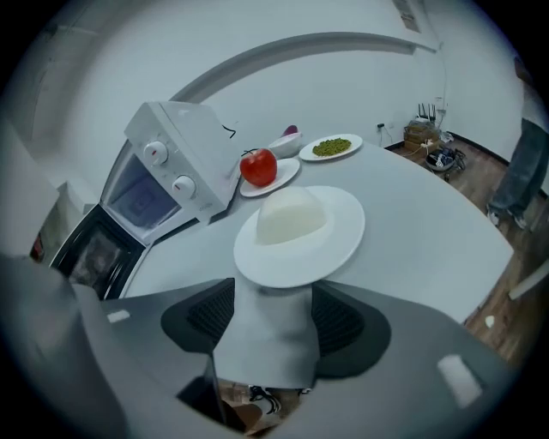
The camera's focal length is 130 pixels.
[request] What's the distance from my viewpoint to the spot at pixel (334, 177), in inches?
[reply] 7.9 inches
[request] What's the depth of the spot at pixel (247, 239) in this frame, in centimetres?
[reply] 16.9 centimetres
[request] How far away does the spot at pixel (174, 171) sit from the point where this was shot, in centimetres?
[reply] 18.5 centimetres
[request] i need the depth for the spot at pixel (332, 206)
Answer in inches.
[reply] 5.9 inches
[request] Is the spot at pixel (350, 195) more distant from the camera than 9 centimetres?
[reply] Yes
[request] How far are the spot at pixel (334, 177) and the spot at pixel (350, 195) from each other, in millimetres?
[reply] 72 millimetres
